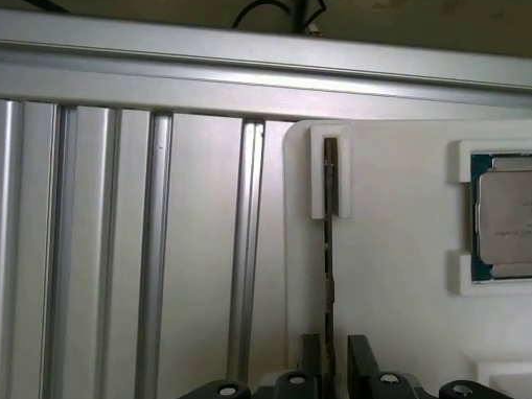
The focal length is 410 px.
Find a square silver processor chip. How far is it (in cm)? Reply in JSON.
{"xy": [527, 210], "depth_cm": 16.7}
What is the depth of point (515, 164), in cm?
16.8
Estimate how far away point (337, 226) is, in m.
0.18
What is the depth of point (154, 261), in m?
0.18
